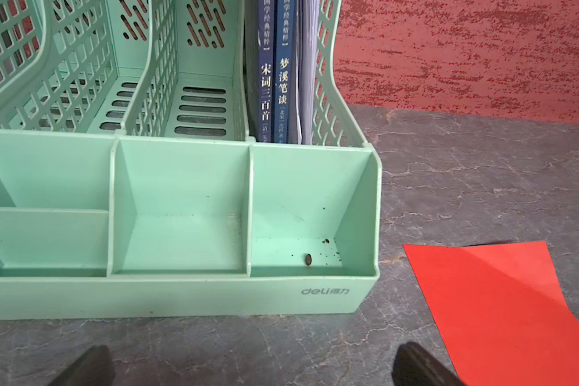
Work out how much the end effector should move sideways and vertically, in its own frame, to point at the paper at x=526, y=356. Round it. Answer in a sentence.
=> Move 0.19 metres right and 0.10 metres down.
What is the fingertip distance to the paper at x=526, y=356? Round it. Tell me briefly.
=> approx 0.23 metres
